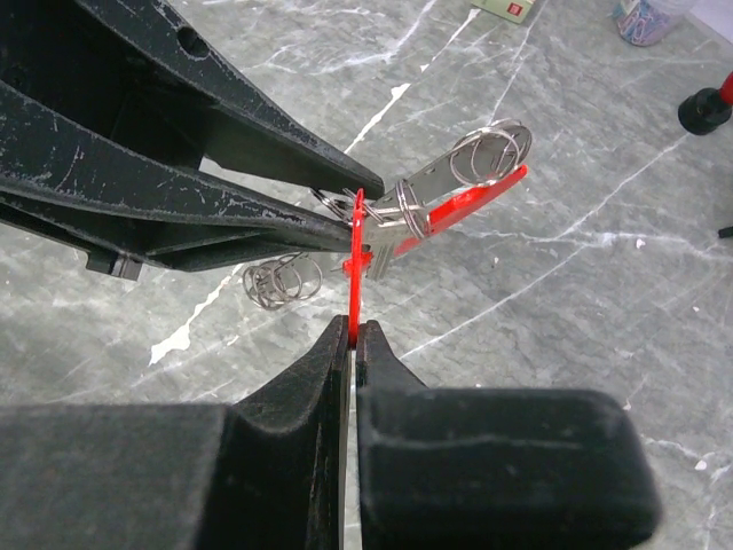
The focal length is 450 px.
is pixel (684, 48) nearer to camera compared to pixel (522, 345)
Reply YES or NO.
NO
Judge whether pixel (422, 87) lies more than 80 cm away from the camera. Reply YES or NO.
NO
Is the gap between the camera and pixel (385, 347) smaller than 4.7 cm? Reply YES or NO.
NO
At what distance from the camera does pixel (653, 165) appear?
43.2 cm or so.
Tell me the distance from the viewpoint to pixel (648, 452).
Maybe 37.1 cm.
